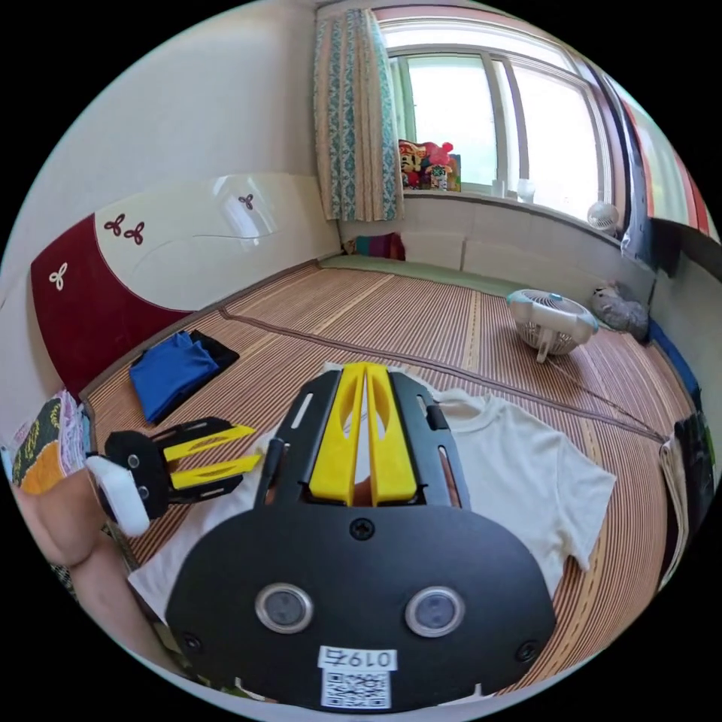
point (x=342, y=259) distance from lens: 1.5 meters.
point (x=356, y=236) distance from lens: 1.5 meters.
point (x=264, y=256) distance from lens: 1.0 meters.
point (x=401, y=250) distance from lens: 1.4 meters.
